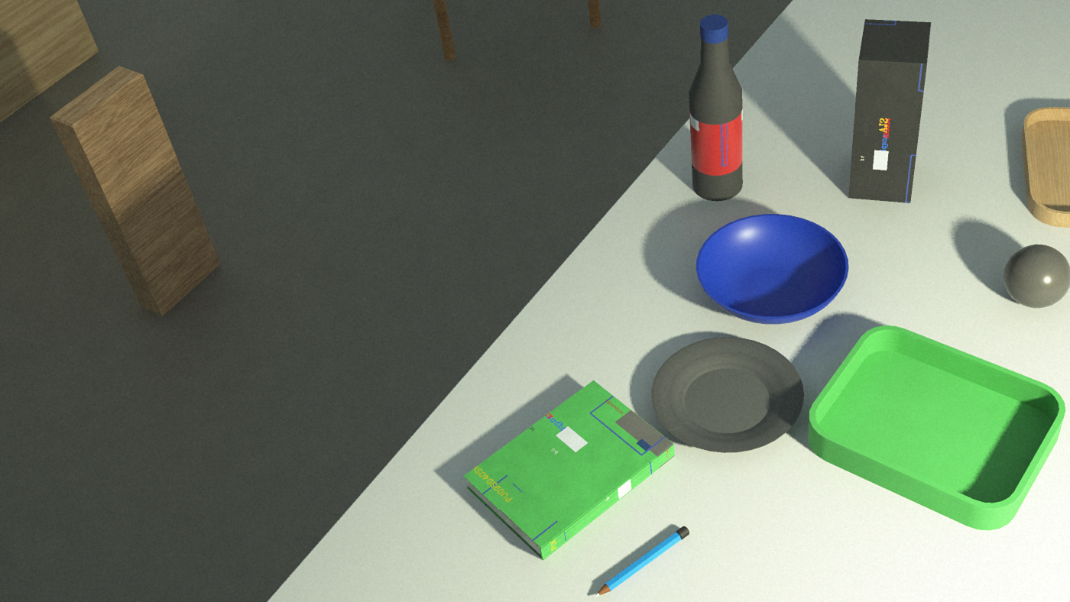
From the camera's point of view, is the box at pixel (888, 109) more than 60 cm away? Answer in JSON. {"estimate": true}
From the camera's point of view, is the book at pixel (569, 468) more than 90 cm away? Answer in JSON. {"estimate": true}
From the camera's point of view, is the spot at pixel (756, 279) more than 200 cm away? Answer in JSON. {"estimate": false}
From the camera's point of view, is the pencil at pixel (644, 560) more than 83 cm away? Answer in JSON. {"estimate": true}
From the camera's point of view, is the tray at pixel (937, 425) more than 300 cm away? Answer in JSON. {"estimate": false}
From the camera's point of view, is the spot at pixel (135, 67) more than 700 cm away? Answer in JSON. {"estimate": false}
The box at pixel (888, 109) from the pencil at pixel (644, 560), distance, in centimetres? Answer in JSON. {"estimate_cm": 57}
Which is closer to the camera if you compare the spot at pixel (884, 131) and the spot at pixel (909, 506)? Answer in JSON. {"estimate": "spot at pixel (909, 506)"}
